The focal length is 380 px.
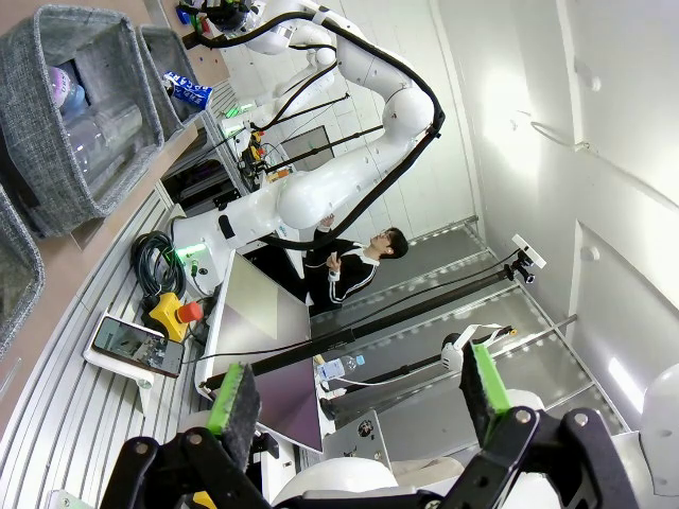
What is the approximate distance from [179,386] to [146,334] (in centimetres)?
19.1

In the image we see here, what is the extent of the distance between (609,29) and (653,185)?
769 mm

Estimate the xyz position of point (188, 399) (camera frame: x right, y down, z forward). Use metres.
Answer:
(-0.307, 0.281, 0.699)

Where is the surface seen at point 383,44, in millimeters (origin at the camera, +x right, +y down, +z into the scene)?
(371, -1842, 2896)

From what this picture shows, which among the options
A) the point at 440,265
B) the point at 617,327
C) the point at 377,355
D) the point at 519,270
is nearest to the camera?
the point at 519,270

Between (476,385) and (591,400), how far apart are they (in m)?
2.849

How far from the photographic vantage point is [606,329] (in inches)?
85.75

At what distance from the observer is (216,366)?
777mm

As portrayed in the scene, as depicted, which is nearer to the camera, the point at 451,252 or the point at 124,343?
the point at 124,343

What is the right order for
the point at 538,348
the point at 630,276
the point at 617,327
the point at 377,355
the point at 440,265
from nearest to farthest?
the point at 630,276 → the point at 617,327 → the point at 538,348 → the point at 377,355 → the point at 440,265

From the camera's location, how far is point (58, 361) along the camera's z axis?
416 millimetres

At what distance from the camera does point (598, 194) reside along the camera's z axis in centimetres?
182.0

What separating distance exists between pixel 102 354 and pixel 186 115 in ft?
1.804

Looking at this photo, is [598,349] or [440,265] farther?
[440,265]

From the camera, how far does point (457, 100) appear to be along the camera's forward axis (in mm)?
3222

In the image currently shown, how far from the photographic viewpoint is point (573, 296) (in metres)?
2.504

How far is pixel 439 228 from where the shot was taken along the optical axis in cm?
404.1

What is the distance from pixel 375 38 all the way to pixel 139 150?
2.986m

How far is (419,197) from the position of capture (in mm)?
3781

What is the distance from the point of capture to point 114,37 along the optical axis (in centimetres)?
41.4

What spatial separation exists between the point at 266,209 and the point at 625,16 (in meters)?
1.709

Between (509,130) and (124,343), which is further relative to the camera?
(509,130)

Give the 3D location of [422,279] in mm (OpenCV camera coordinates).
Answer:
(815, 190, 3714)
